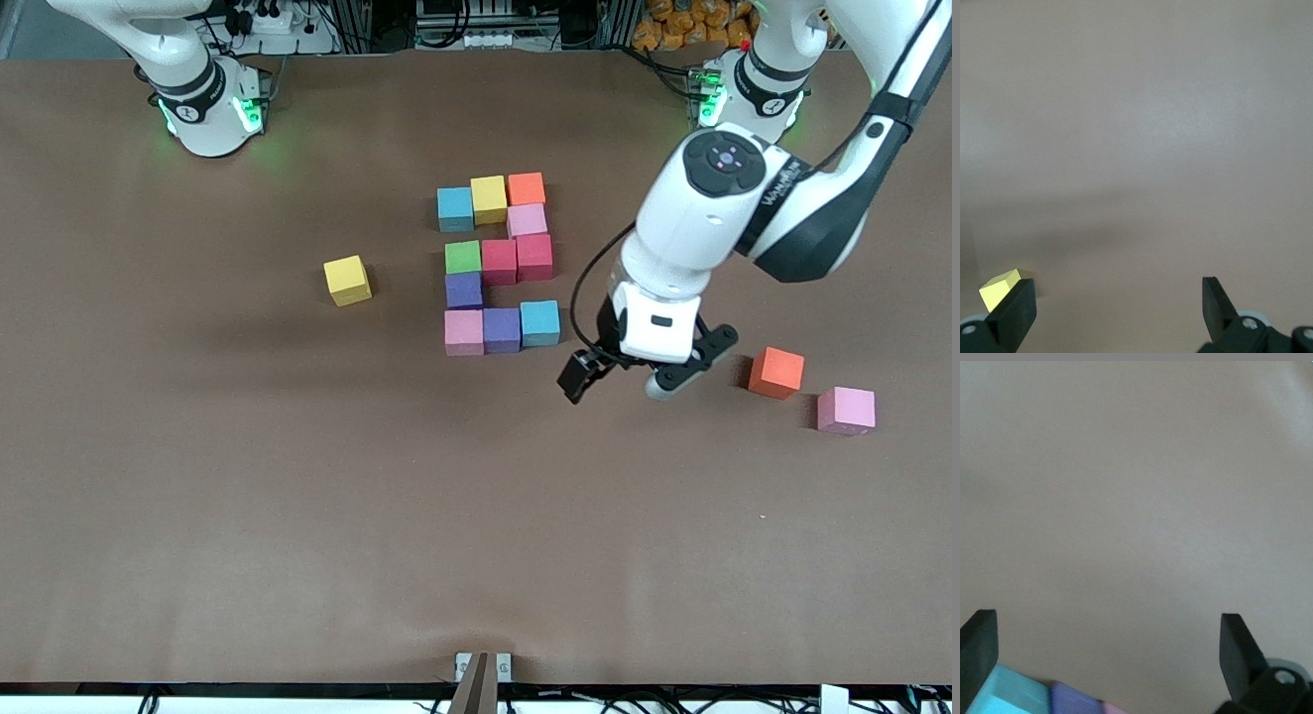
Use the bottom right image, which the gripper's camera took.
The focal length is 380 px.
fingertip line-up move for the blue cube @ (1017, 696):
Left 102mm, down 154mm.
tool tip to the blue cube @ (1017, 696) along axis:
184mm.
